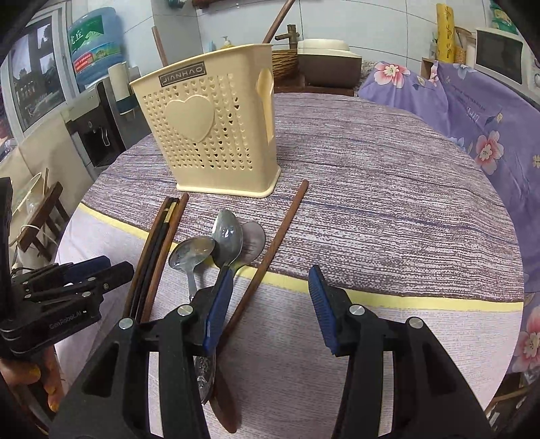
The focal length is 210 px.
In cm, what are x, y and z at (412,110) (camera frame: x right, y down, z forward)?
(48.9, -37.0, 52.3)

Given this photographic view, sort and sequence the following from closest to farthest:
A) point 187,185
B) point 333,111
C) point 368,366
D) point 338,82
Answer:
point 368,366 < point 187,185 < point 333,111 < point 338,82

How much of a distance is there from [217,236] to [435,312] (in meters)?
0.20

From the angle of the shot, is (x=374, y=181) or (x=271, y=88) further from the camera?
(x=374, y=181)

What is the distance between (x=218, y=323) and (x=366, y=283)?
4.69 inches

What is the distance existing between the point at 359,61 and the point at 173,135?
2.264ft

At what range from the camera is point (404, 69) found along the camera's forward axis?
47.8 centimetres

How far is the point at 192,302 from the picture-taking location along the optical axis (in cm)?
8.4

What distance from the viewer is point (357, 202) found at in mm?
206

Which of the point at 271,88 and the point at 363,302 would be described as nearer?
the point at 363,302

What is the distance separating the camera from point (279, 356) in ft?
0.38

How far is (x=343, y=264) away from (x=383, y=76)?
73.6cm

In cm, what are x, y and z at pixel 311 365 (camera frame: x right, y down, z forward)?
(2.6, 9.7, 11.0)

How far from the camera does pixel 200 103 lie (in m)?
0.15

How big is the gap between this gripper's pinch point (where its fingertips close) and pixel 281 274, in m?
0.04

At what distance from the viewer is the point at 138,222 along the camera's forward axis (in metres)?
0.22

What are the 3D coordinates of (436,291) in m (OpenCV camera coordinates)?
(0.137, 0.061, 0.123)

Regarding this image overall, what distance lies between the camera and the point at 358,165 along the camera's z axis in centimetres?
25.0

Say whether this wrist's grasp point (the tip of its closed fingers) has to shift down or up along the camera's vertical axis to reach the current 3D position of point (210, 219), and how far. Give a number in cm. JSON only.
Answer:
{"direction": "up", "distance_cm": 3.5}

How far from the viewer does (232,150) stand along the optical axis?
191mm

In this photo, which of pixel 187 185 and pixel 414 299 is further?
pixel 187 185

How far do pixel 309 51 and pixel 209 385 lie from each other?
80.2 cm

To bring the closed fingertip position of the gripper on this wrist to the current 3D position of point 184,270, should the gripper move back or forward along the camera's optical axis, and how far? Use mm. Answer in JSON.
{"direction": "forward", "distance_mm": 36}

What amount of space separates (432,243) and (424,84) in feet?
2.44

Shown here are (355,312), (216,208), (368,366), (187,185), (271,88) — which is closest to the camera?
(368,366)

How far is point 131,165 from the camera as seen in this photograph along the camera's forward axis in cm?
34.3

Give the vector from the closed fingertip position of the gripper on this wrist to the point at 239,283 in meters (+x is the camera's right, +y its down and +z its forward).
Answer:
(-0.027, 0.016, 0.031)
